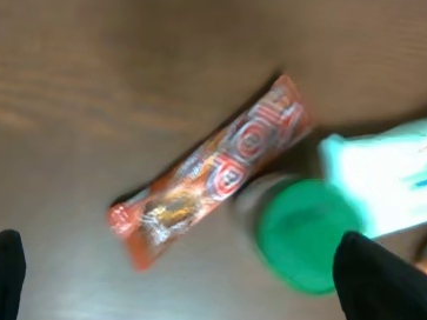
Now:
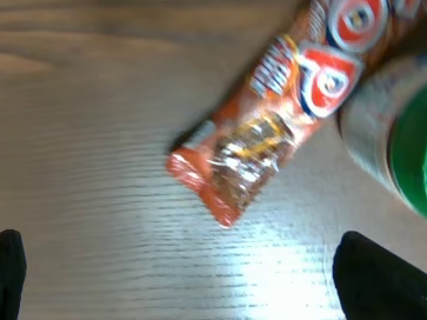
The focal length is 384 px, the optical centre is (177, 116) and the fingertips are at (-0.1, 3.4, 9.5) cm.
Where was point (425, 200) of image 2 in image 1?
[263, 245]
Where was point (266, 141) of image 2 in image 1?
[179, 211]
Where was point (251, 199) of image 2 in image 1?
[162, 251]
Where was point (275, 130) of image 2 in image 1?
[186, 204]
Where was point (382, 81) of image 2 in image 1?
[258, 181]
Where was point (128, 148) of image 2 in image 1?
[81, 198]
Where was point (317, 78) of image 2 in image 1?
[220, 173]
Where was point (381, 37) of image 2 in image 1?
[262, 155]
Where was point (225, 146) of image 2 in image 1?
[151, 209]
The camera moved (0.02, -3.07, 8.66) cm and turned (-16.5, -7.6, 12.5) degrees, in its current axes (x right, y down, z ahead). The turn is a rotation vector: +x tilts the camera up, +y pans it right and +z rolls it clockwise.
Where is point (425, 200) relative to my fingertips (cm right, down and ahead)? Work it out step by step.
In image 1: (263, 245)
Lens distortion: small
Without the rotation = (263, 245) rotated by (16.5, 7.6, -12.5) degrees = (327, 107)
Shift in x = 327 − 425 = -98 px
Pixels from centre = 327 − 177 = 150 px
Depth = (focal length × move right − pixels from centre × move ahead) ÷ shift = (384 × 0.02 − 150 × 8.66) ÷ (-98) = (7.68 − 1299) ÷ (-98) = -1291.32 ÷ (-98) = 13.2 cm
Right of the camera = (x − centre x) × depth ÷ focal length = (425 − 177) × 13.2 ÷ 384 = 8.5 cm
Down from the camera = (y − centre y) × depth ÷ focal length = (200 − 116) × 13.2 ÷ 384 = 2.9 cm
Offset = (right, down, depth) − fingertips = (8.5, 2.9, 13.2) − (-0.1, 3.4, 9.5) = (8.6, -0.5, 3.7) cm
Would the fingertips close on that exact spot? no
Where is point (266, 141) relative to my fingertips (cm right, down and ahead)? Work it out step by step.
In image 1: (179, 211)
Lens distortion: small
Without the rotation = (179, 211) rotated by (16.5, 7.6, -12.5) degrees = (238, 92)
Shift in y = 92 − 141 = -49 px
Pixels from centre = 92 − 116 = -24 px
Depth = (focal length × move down − pixels from centre × move ahead) ÷ shift = (384 × (-3.07) − (-24) × 8.66) ÷ (-49) = (-1178.88 − (-207.84)) ÷ (-49) = -971.04 ÷ (-49) = 19.8 cm
Right of the camera = (x − centre x) × depth ÷ focal length = (266 − 177) × 19.8 ÷ 384 = 4.6 cm
Down from the camera = (y − centre y) × depth ÷ focal length = (141 − 116) × 19.8 ÷ 384 = 1.3 cm
Offset = (right, down, depth) − fingertips = (4.6, 1.3, 19.8) − (-0.1, 3.4, 9.5) = (4.7, -2.1, 10.3) cm
Would the fingertips close on that exact spot? no
